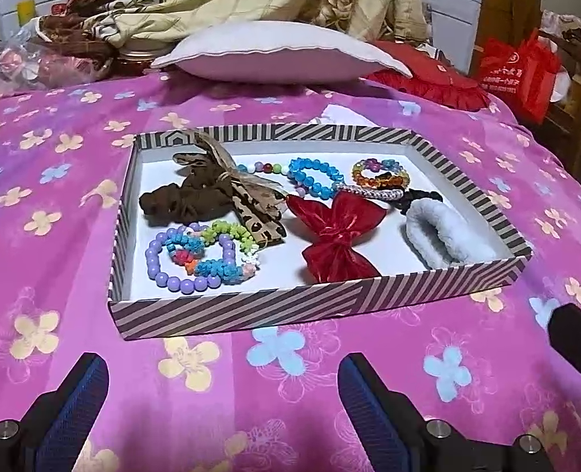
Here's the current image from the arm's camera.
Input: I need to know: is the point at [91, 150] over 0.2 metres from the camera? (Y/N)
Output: Y
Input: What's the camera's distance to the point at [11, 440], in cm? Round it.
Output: 5 centimetres
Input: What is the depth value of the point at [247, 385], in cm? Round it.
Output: 18 centimetres
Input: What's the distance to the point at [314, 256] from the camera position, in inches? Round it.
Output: 9 inches
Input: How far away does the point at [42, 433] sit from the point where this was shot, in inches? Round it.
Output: 2 inches
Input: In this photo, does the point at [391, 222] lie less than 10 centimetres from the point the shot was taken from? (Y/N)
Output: N
